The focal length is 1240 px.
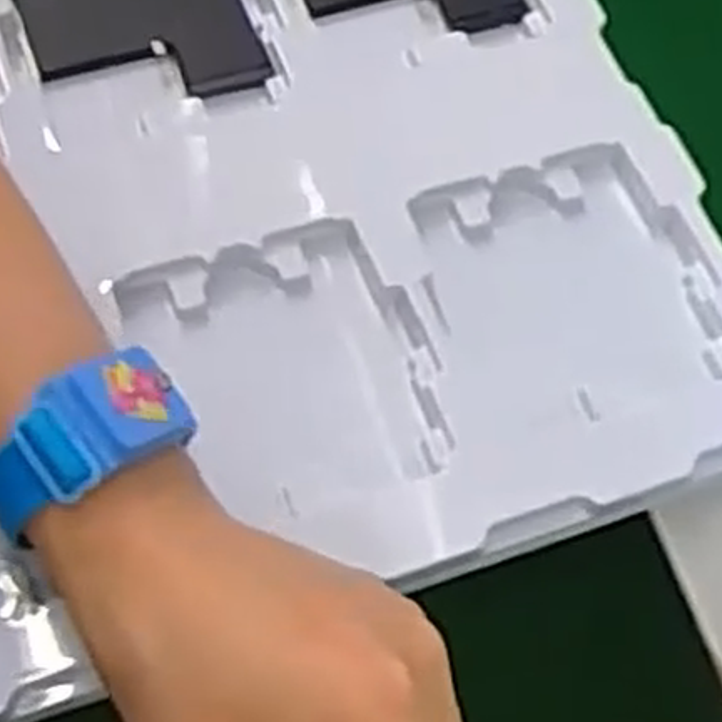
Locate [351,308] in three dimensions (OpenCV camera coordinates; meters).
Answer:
(-0.003, -0.017, 0.398)

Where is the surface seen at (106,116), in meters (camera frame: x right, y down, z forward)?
(-0.086, -0.082, 0.414)

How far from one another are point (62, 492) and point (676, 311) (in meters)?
0.219

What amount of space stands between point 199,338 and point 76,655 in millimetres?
107

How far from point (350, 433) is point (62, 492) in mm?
111

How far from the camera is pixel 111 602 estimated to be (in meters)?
0.292

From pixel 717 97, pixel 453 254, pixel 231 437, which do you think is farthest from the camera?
pixel 717 97

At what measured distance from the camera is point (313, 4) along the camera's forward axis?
0.458 metres

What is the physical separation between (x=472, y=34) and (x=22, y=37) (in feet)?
0.526

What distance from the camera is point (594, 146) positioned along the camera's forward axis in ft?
1.430

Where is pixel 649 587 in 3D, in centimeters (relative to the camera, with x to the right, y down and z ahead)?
(8.8, 6.9, 38.6)

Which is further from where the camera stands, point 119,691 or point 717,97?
point 717,97

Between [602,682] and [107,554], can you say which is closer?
[107,554]

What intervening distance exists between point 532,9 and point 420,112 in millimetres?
69

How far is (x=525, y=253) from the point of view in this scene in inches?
16.51

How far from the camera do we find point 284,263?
400mm

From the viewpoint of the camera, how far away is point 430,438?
381 mm

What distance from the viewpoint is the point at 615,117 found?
0.441 metres

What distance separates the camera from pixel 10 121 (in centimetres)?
40.6

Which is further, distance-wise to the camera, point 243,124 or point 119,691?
point 243,124

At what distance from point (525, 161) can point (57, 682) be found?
0.229 metres

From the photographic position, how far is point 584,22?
0.460 m

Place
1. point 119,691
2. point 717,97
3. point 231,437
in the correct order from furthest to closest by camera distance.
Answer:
point 717,97, point 231,437, point 119,691
